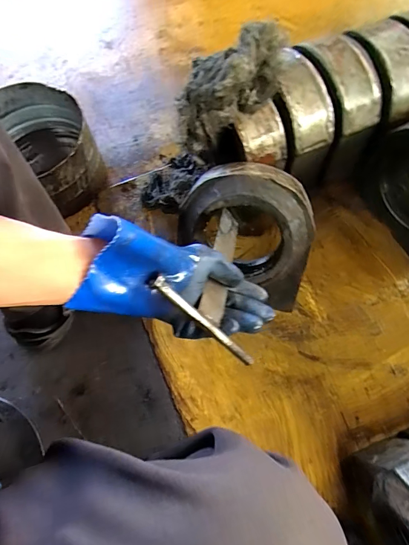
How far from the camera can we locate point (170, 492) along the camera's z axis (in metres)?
0.21

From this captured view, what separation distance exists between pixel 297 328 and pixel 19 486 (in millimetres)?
536

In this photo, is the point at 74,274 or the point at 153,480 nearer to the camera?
the point at 153,480

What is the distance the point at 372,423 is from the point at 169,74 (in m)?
0.96

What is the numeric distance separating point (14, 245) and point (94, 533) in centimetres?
23.2

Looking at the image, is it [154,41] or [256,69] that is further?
[154,41]

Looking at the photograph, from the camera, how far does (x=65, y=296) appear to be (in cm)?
35.4

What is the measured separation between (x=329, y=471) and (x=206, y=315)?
420 millimetres

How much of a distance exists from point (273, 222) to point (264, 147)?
20.9cm

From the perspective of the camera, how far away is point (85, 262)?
35.5 cm

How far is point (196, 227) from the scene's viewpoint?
609 millimetres

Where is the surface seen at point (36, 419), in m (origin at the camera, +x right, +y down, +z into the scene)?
(-0.310, 0.271, 0.668)

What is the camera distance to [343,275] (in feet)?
2.41

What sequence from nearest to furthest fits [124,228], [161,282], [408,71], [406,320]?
[124,228], [161,282], [408,71], [406,320]

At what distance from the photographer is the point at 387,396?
0.66 metres

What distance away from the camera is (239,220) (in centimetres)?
79.8

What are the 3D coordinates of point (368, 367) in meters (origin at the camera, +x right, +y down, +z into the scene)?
(0.308, 0.178, 0.677)

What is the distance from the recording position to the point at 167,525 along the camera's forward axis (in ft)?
0.64

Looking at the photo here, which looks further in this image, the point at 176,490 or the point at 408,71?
the point at 408,71

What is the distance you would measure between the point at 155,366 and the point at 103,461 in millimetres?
430

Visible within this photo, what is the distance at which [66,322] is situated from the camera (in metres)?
0.69

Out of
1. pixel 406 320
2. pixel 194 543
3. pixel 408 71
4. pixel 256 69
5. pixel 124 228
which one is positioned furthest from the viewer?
pixel 406 320

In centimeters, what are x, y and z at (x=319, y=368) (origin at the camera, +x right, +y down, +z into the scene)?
(21.6, 18.1, 67.8)
